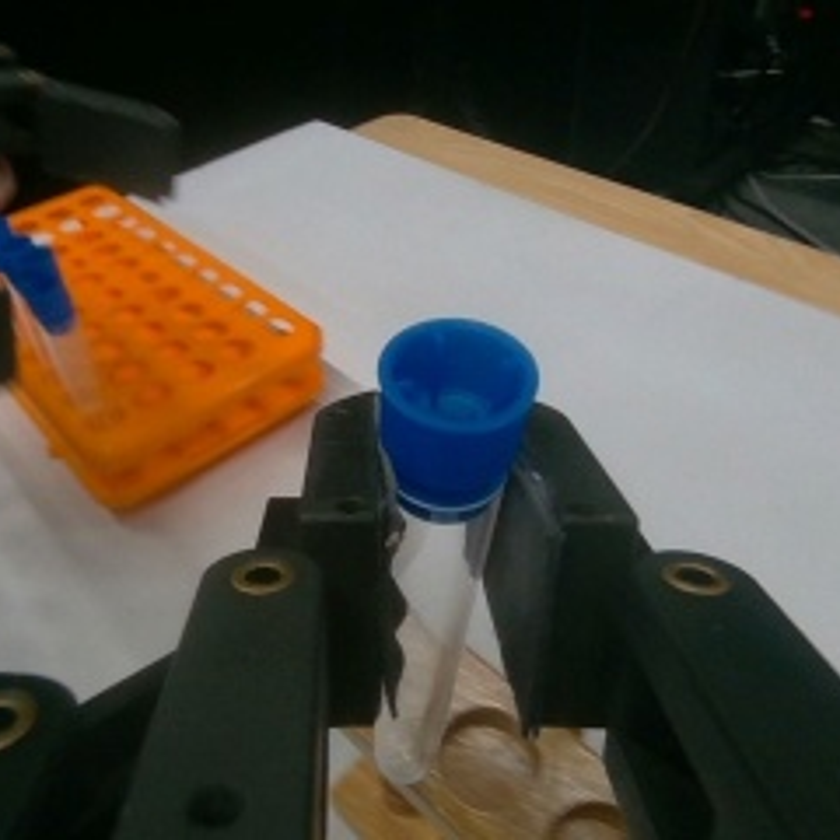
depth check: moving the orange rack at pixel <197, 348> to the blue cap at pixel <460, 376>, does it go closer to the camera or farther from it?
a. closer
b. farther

a

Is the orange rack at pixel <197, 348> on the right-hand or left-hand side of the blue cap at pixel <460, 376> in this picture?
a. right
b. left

b

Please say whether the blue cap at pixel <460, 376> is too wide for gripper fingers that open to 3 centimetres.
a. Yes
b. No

b

